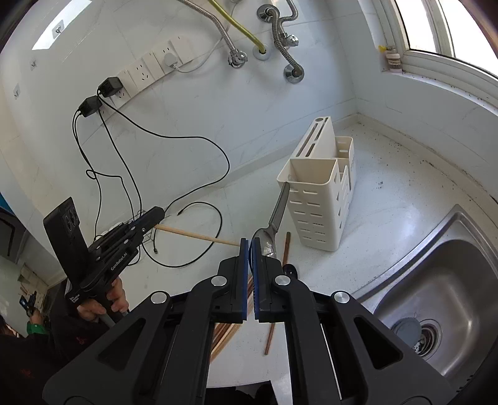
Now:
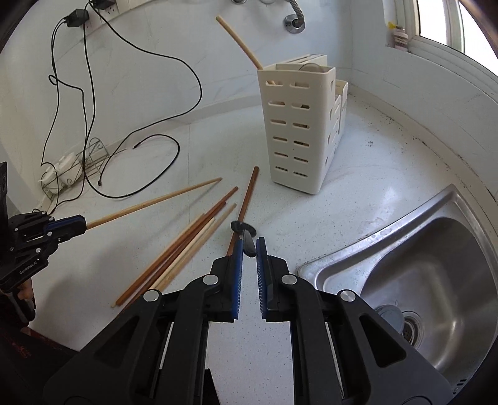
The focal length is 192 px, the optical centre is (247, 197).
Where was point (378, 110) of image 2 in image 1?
[386, 137]
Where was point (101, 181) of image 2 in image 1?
[156, 248]
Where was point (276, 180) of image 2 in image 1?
[304, 244]
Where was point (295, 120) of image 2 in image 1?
[311, 211]
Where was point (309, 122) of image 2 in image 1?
[321, 213]
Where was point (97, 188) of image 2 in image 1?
[153, 256]
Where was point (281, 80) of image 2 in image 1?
[296, 188]
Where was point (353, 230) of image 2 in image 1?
[364, 275]
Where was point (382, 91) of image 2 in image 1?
[387, 118]
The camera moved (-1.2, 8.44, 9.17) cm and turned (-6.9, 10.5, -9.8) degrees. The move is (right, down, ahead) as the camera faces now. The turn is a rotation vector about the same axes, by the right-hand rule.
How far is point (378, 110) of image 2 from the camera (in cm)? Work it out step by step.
Match in image 1: (386, 137)
Lens distortion: too large to triangulate
Estimated depth ≈ 44.6 cm
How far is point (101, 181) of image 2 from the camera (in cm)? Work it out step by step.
Match in image 1: (156, 248)
Lens distortion: too large to triangulate
Estimated depth ≈ 40.9 cm
